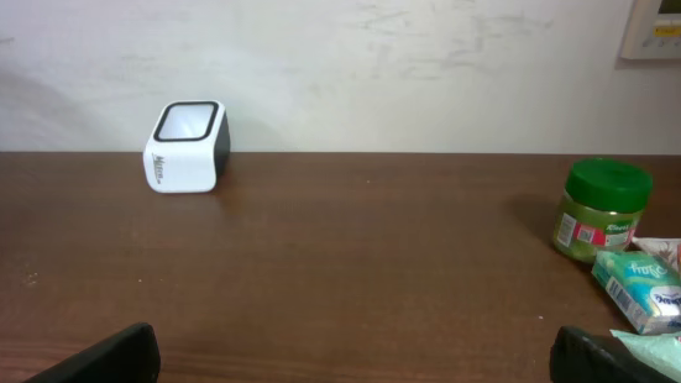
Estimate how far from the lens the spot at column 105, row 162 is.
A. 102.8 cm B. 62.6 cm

B.

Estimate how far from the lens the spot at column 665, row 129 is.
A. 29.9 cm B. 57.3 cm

B.

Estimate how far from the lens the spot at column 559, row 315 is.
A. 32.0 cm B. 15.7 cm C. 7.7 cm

A.

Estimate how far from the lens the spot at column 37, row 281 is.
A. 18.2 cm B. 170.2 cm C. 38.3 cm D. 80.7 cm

C.

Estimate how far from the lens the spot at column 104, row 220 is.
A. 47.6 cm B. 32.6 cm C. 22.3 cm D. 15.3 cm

A.

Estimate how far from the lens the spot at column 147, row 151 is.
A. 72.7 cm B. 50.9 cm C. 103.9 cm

B.

